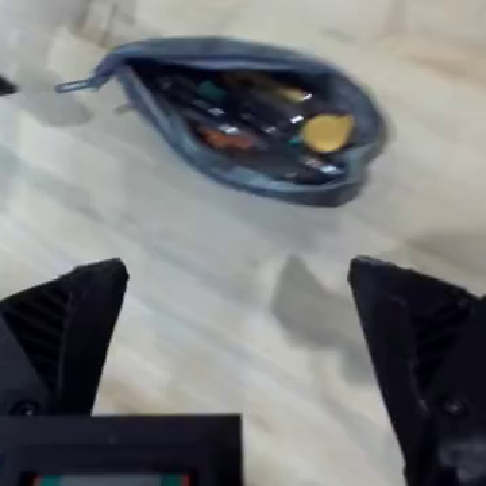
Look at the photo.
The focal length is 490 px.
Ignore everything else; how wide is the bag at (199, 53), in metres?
0.096 metres.
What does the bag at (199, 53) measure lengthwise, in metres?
0.234 metres.
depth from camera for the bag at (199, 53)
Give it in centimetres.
35.9 centimetres.
